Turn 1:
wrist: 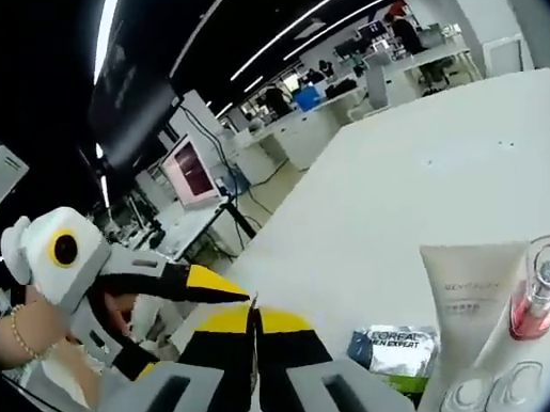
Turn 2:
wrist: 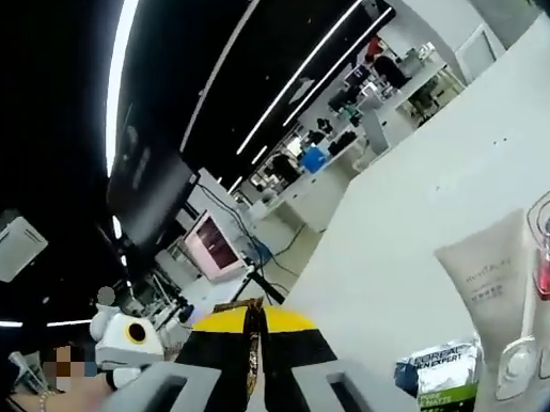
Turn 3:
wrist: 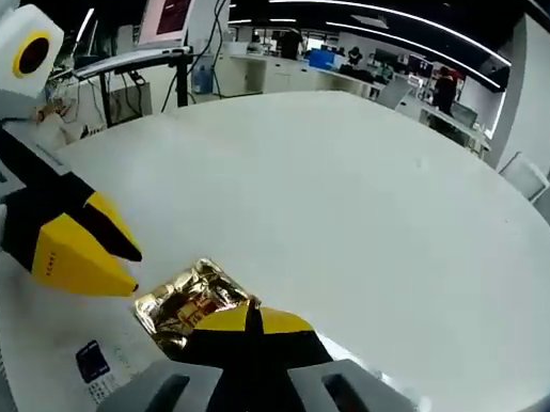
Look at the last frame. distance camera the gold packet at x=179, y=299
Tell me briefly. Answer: The gold packet at x=179, y=299 sits about 0.12 m away.
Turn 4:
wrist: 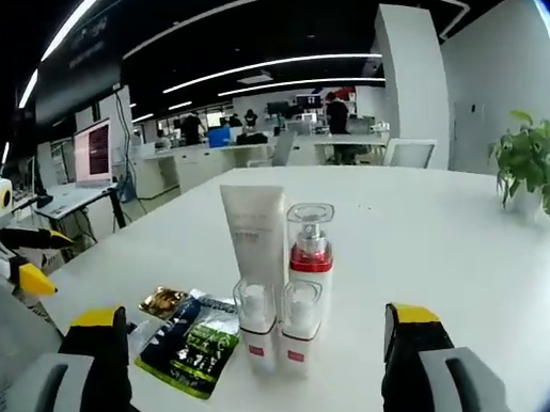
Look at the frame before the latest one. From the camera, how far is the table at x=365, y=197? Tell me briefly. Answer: About 0.24 m.
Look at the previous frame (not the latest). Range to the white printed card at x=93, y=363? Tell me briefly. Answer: It's roughly 0.07 m from the lens.
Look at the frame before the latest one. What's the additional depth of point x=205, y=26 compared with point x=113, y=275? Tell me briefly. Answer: It's 2.86 m farther away.
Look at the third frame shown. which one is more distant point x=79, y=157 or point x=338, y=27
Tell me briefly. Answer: Point x=338, y=27 lies farther out.
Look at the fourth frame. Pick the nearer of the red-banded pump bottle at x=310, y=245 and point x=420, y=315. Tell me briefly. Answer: Should be point x=420, y=315.
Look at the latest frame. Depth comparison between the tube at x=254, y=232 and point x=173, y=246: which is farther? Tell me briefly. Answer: My answer is point x=173, y=246.
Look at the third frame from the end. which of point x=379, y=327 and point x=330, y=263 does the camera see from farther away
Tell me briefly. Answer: Point x=330, y=263.
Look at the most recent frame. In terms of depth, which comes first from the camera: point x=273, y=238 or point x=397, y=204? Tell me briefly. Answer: Closer: point x=273, y=238
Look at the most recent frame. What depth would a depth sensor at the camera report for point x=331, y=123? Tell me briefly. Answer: Approximately 3.96 m.
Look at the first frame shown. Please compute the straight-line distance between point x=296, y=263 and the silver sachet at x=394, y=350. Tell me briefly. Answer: Roughly 0.29 m in a straight line.
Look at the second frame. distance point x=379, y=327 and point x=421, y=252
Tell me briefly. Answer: Around 0.16 m, point to point.
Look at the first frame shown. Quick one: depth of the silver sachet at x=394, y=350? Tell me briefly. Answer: I'd say 0.19 m.
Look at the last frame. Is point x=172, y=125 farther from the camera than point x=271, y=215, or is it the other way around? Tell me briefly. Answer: Point x=172, y=125 is the more distant one.
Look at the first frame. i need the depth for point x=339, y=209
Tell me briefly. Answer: That's 0.53 m.
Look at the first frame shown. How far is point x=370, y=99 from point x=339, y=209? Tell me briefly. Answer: Around 1.87 m.
